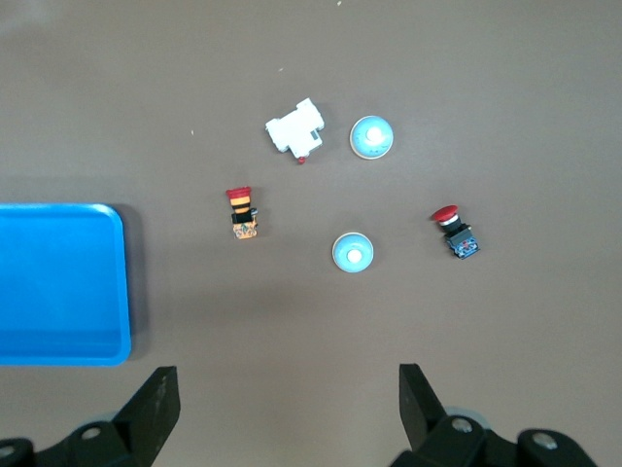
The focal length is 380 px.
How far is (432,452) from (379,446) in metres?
0.633

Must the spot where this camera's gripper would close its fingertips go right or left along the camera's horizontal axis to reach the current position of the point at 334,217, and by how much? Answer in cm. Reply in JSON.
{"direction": "right", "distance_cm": 4.5}

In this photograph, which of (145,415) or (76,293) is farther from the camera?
(76,293)

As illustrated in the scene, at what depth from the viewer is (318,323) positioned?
615mm

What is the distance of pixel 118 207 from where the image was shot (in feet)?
1.981

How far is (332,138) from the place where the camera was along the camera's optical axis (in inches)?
22.73

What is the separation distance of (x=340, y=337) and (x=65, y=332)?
46.5 centimetres

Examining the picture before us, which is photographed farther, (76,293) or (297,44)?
(76,293)

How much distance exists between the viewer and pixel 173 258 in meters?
0.611

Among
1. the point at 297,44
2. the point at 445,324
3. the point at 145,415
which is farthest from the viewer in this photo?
the point at 445,324

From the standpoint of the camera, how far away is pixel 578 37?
1.778 feet

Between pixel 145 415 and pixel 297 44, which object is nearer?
pixel 145 415

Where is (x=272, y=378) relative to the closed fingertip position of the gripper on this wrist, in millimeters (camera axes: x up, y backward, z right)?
(-182, -467, -58)

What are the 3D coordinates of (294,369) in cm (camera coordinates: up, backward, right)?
(-22.4, -62.7, -3.1)

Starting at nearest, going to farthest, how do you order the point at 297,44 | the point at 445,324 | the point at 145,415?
the point at 145,415
the point at 297,44
the point at 445,324

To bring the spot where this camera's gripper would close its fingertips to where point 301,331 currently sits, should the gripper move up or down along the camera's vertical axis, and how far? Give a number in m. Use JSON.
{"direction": "down", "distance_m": 0.098}

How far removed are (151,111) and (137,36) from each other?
0.369 ft

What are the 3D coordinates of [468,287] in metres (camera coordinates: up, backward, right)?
(-0.084, -0.597, 0.248)

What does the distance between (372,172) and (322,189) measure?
0.269 feet

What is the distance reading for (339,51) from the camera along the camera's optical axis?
0.560 metres

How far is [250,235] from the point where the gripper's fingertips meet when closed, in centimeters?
42.4

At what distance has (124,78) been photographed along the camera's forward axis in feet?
1.896

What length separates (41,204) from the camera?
0.576 metres

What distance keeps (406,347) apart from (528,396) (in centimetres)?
21.9

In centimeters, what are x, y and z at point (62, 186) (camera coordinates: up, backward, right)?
(7.9, -60.3, -40.6)

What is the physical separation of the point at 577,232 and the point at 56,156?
2.727 feet

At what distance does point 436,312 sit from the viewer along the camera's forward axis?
605mm
